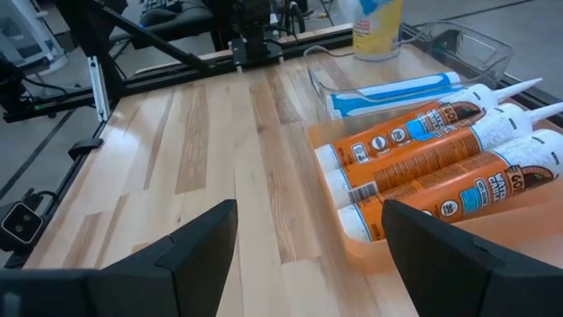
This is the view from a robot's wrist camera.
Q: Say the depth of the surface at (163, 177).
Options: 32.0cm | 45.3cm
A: 45.3cm
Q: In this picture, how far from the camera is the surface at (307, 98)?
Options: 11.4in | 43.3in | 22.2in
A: 22.2in
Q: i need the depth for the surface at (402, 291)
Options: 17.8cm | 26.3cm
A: 26.3cm
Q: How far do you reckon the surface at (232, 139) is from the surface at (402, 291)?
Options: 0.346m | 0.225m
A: 0.346m
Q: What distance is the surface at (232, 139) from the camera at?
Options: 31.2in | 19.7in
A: 19.7in
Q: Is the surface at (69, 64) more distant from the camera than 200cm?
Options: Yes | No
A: Yes
